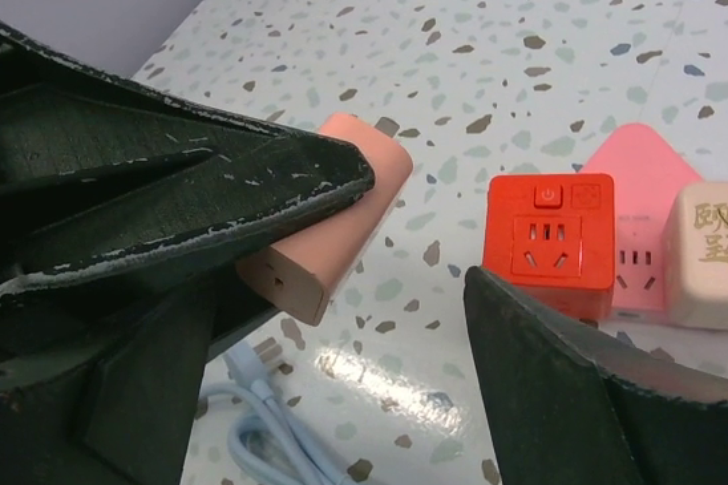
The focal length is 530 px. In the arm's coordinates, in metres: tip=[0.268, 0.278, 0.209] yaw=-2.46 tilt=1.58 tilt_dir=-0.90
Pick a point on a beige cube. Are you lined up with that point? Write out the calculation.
Beige cube: pixel (711, 229)
Spot straight below the gripper: (337, 280)
Error right in the picture ~ 0.133 m
Error up in the picture ~ 0.057 m
Picture right, in the arm's axes = (cos(yaw), sin(yaw)) = (cos(-2.46), sin(-2.46)) = (-0.777, -0.630)
Picture up, in the arm's axes = (-sin(yaw), cos(yaw)) = (0.630, -0.777)
Move = error right * picture right + error up * picture up = 0.133 * (-0.777, -0.630) + 0.057 * (0.630, -0.777) = (-0.067, -0.128) m
Target = tip + move = (0.268, 0.278) + (-0.067, -0.128) = (0.201, 0.150) m
Length of the move = sqrt((-0.067)**2 + (-0.128)**2) = 0.144 m
Lined up (within 0.02 m)? 0.144 >= 0.02, so no
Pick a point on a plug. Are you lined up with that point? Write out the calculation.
Plug: pixel (298, 273)
Spot straight below the gripper: (337, 280)
Error right in the picture ~ 0.003 m
Error up in the picture ~ -0.018 m
Picture right, in the arm's axes = (cos(yaw), sin(yaw)) = (cos(-2.46), sin(-2.46)) = (-0.777, -0.630)
Picture up, in the arm's axes = (-sin(yaw), cos(yaw)) = (0.630, -0.777)
Move = error right * picture right + error up * picture up = 0.003 * (-0.777, -0.630) + (-0.018) * (0.630, -0.777) = (-0.014, 0.012) m
Target = tip + move = (0.268, 0.278) + (-0.014, 0.012) = (0.254, 0.290) m
Length of the move = sqrt((-0.014)**2 + 0.012**2) = 0.018 m
Lined up (within 0.02 m)? 0.018 < 0.02, so yes
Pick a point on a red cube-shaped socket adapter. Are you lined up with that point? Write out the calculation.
Red cube-shaped socket adapter: pixel (549, 222)
Spot straight below the gripper: (337, 280)
Error right in the picture ~ 0.070 m
Error up in the picture ~ 0.077 m
Picture right, in the arm's axes = (cos(yaw), sin(yaw)) = (cos(-2.46), sin(-2.46)) = (-0.777, -0.630)
Picture up, in the arm's axes = (-sin(yaw), cos(yaw)) = (0.630, -0.777)
Move = error right * picture right + error up * picture up = 0.070 * (-0.777, -0.630) + 0.077 * (0.630, -0.777) = (-0.006, -0.104) m
Target = tip + move = (0.268, 0.278) + (-0.006, -0.104) = (0.262, 0.174) m
Length of the move = sqrt((-0.006)**2 + (-0.104)**2) = 0.104 m
Lined up (within 0.02 m)? 0.104 >= 0.02, so no
